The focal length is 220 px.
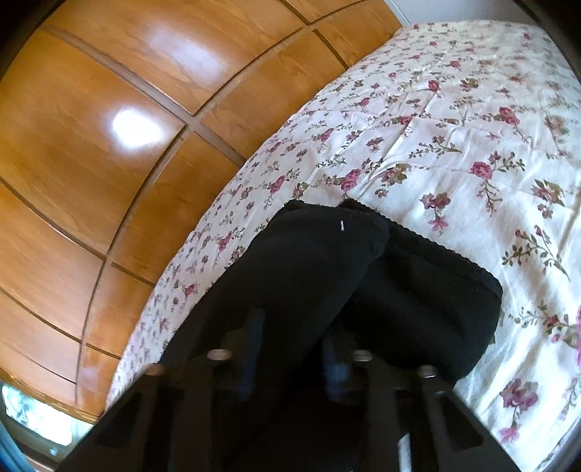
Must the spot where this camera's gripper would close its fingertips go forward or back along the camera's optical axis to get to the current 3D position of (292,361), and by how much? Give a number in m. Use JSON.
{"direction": "back", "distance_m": 0.030}

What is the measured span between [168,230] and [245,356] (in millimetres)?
517

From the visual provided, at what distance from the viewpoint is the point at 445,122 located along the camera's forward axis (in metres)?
0.149

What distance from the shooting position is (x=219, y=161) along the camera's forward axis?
0.476 metres

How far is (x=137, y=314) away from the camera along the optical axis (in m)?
0.553

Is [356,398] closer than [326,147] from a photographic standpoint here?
Yes

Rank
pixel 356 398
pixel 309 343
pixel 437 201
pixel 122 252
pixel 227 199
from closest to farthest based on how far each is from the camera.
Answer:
1. pixel 356 398
2. pixel 309 343
3. pixel 437 201
4. pixel 227 199
5. pixel 122 252

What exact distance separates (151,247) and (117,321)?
306 mm

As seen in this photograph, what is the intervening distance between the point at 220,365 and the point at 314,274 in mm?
66

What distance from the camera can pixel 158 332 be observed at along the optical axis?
346 mm

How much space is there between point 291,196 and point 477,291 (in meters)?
0.224

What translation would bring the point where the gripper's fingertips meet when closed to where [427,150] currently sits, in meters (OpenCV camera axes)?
(0.120, -0.127, 0.022)

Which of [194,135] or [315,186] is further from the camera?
[194,135]

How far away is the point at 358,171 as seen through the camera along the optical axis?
0.660 feet

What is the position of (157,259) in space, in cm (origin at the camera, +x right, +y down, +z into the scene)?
(-34.9, 1.4, 51.7)

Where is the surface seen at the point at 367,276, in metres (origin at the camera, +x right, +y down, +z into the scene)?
(0.043, 0.012, 0.116)

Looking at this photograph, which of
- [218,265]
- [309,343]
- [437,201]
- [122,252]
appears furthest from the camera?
[122,252]

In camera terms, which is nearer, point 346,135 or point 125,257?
point 346,135

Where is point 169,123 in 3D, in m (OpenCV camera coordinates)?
(-0.267, -0.292, 0.383)

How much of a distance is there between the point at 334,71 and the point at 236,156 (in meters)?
0.375

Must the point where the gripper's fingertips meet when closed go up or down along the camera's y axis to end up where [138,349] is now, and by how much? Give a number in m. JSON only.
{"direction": "down", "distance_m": 0.190}

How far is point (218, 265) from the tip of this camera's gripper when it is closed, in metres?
0.189

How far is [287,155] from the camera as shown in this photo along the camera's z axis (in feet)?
1.083

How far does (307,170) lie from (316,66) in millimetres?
429

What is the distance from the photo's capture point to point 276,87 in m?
0.433

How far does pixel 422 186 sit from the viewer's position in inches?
5.48

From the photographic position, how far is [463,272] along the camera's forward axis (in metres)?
0.084
